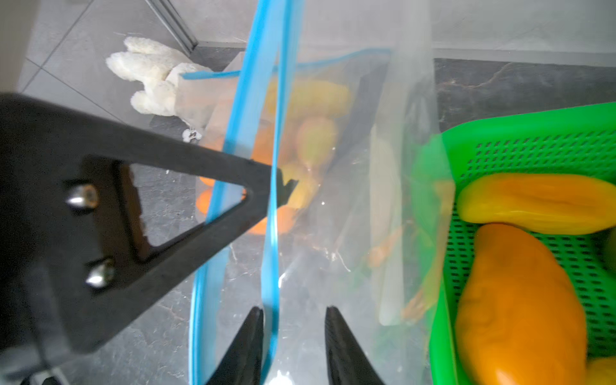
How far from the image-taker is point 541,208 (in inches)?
8.18

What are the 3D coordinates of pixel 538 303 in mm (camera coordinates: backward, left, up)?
(-177, -199, -84)

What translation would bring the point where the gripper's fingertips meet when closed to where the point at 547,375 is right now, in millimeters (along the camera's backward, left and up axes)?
(-63, -184, -74)

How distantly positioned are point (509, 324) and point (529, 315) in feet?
0.054

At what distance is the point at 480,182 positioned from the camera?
0.237 metres

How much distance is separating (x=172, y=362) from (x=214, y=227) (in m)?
0.367

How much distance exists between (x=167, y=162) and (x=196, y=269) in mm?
36

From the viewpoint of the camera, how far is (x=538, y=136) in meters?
0.197

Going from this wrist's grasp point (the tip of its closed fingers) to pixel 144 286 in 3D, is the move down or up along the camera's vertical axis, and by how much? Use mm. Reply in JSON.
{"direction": "up", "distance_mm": 23}

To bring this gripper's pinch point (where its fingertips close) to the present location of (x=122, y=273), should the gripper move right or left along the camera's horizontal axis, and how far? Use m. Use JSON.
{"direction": "left", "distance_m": 0.055}

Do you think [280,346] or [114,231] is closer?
[114,231]

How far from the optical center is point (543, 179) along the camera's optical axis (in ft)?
0.700

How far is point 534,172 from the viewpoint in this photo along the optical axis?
0.227 metres

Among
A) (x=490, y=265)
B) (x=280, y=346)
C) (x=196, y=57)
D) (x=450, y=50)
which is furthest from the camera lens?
(x=196, y=57)

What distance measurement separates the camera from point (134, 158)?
6.4 cm

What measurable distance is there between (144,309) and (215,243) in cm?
2.8

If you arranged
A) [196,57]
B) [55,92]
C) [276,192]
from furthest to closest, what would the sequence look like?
[196,57] > [55,92] > [276,192]

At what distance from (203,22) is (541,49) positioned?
2.214 ft

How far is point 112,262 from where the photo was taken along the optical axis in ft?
0.209

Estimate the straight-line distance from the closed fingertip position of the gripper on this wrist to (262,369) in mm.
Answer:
22

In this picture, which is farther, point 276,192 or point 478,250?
point 478,250

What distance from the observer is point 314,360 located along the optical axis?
269 millimetres

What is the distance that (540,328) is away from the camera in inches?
6.67

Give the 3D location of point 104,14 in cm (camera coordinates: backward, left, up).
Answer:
(-47.3, 42.2, 36.6)

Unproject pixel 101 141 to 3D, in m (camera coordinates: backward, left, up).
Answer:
(-0.059, 0.053, 0.013)

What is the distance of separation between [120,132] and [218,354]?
34.1 cm

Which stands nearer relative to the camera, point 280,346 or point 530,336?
point 530,336
